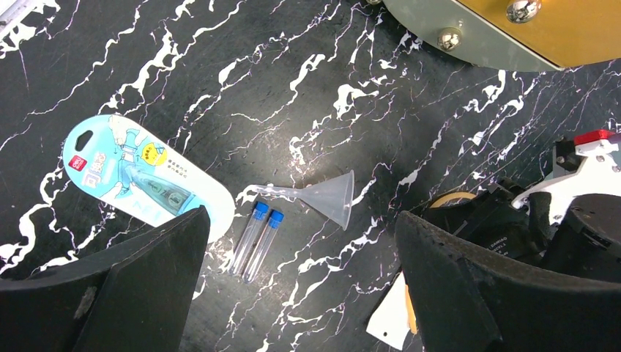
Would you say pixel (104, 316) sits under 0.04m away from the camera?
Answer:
no
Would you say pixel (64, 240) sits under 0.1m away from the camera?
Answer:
no
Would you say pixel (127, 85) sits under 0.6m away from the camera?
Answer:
yes
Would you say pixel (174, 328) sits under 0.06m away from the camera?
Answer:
no
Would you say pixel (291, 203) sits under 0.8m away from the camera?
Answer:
yes
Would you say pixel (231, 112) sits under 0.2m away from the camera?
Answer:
no
